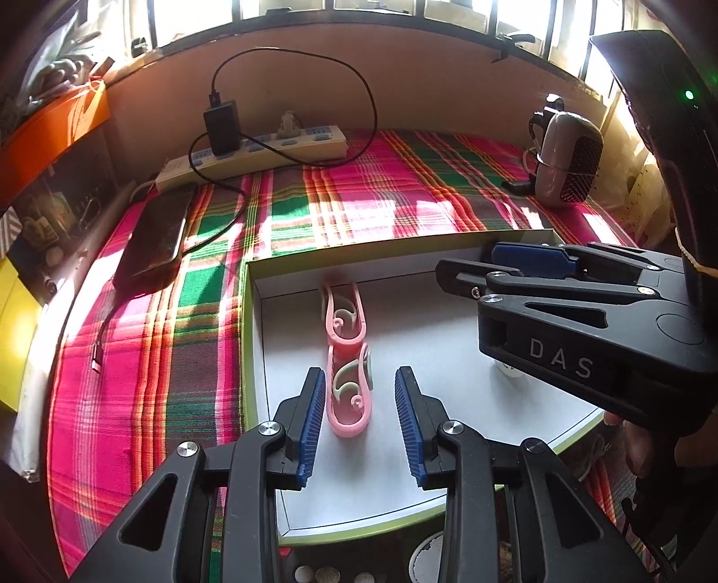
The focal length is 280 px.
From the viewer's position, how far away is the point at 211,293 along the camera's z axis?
0.18 m

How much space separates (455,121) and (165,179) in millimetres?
476

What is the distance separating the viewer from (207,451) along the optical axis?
0.228 feet

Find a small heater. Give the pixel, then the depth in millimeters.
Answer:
(568, 162), 217 millimeters

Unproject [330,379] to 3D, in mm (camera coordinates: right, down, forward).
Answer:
(-13, 36, 130)

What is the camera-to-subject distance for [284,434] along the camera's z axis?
0.08m

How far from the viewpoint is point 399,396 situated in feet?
0.36

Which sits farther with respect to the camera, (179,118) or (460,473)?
(179,118)

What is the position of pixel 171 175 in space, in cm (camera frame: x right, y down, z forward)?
(-23.8, -16.5, 26.4)

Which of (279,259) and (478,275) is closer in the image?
(478,275)

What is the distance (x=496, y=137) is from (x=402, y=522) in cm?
60.1

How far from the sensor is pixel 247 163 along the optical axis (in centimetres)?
28.5

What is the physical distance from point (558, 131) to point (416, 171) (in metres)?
0.19

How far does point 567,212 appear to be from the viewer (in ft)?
0.93

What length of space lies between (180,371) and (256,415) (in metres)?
0.08

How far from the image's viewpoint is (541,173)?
255 mm

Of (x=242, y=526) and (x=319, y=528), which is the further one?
(x=319, y=528)

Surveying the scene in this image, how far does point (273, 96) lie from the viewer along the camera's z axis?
318 millimetres

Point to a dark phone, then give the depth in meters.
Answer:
[157,238], 0.204 meters

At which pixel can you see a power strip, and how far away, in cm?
(299,152), 29.2 cm
